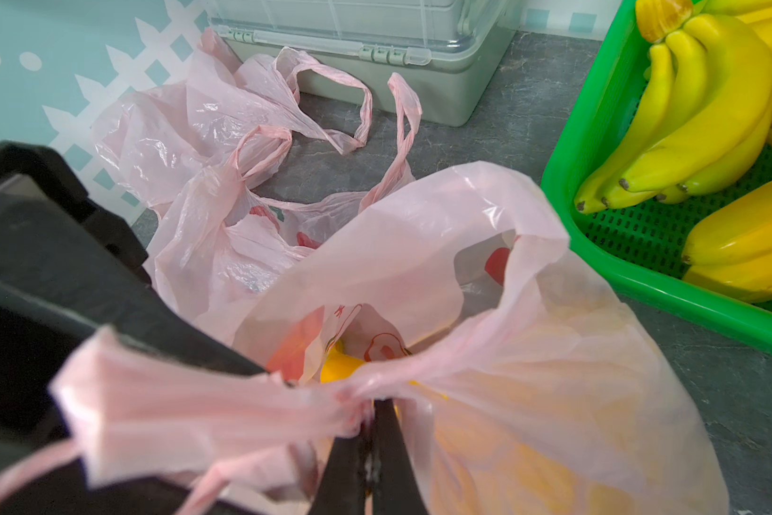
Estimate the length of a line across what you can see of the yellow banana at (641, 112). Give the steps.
Real size ≈ 15.7 cm
Opposite edges: (591, 212), (670, 56)
Apparent size = √((670 - 591)² + (212 - 56)²) = 175 px
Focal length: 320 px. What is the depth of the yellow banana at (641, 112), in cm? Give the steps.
Distance = focal length · real size / apparent size = 320 · 15.7 / 175 = 28.7 cm
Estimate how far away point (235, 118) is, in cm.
46.1
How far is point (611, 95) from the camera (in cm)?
29.3
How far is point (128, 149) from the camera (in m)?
0.429
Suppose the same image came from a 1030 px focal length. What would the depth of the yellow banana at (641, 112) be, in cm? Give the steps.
Distance = focal length · real size / apparent size = 1030 · 15.7 / 175 = 92.4 cm
